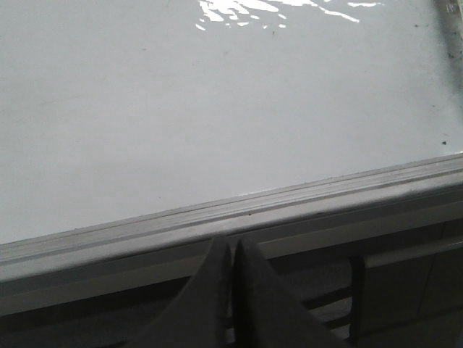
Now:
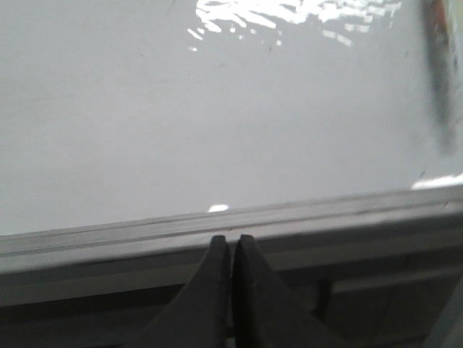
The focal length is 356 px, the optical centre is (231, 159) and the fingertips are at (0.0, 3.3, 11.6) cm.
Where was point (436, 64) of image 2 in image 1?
[448, 34]
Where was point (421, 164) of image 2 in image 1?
[442, 133]
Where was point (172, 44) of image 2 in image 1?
[174, 37]
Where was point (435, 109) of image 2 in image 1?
[451, 77]
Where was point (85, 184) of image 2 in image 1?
[101, 182]
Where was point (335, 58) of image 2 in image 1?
[341, 36]
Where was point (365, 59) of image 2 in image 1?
[373, 35]
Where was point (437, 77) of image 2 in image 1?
[450, 48]
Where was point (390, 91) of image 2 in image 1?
[402, 64]
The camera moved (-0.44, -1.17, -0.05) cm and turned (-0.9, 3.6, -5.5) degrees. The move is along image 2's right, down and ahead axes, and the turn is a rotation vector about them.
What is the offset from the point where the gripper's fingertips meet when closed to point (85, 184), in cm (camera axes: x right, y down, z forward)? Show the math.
In image 1: (101, 182)
Lens distortion: small
Without the rotation = (101, 182) rotated by (0.9, -3.6, 5.5) degrees = (74, 163)
Parallax in y = 163 − 184 = -21 px
Pixels from centre = 163 − 159 = 4 px
Depth = (focal length × move down − pixels from centre × move ahead) / parallax = (356 × (-1.17) − 4 × (-0.05)) / (-21) = (-416.52 − (-0.2)) / (-21) = -416.32 / (-21) = 19.8 cm
Right of the camera = (x − centre x) × depth / focal length = (85 − 231) × 19.8 / 356 = -8.1 cm
Down from the camera = (y − centre y) × depth / focal length = (184 − 159) × 19.8 / 356 = 1.4 cm
Offset = (right, down, depth) − fingertips = (-8.1, 1.4, 19.8) − (0.0, 3.3, 11.6) = (-8.1, -1.9, 8.2) cm
Between the fingers? no
